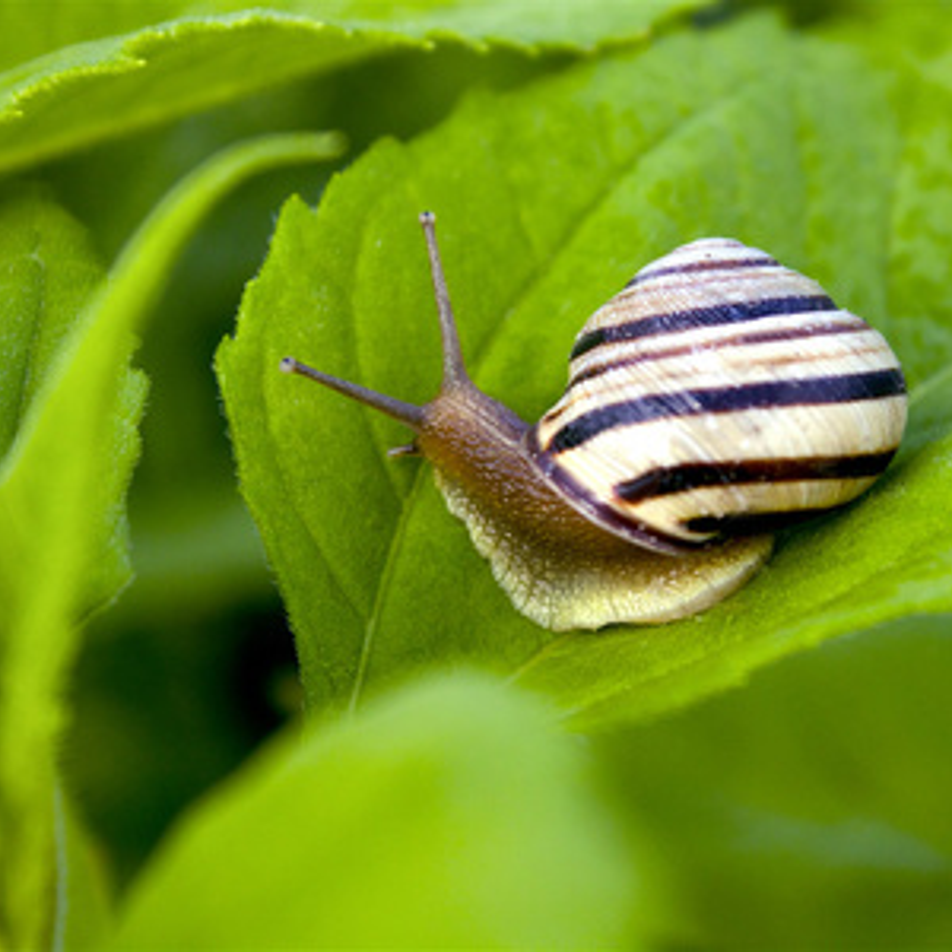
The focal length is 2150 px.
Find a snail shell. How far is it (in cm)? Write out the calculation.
Pixel: (664, 439)
Edge pixels: (455, 509), (893, 357)
Size in pixels = sqrt((893 - 455)^2 + (509 - 357)^2) = 464 px
Real size: about 2.7 cm
Depth = focal length * real size / size in pixels = 2150 * 2.7 / 464 = 12.5 cm
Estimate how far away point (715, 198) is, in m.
0.137
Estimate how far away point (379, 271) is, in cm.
12.6
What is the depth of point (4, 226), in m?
0.123
